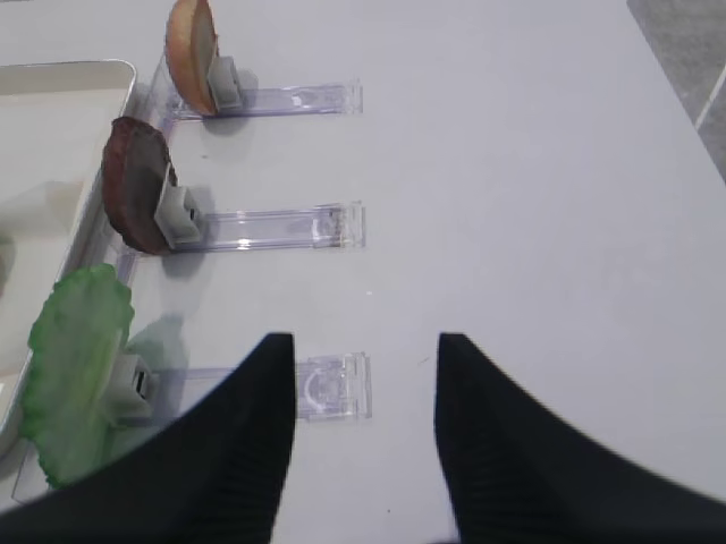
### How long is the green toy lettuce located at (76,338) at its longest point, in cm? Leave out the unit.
10.8

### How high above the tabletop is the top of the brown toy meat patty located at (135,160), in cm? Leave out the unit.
9.5

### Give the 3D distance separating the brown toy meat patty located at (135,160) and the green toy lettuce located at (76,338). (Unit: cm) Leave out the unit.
12.1

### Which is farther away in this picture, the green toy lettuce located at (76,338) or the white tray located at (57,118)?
white tray

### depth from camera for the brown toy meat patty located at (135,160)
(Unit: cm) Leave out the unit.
34.6

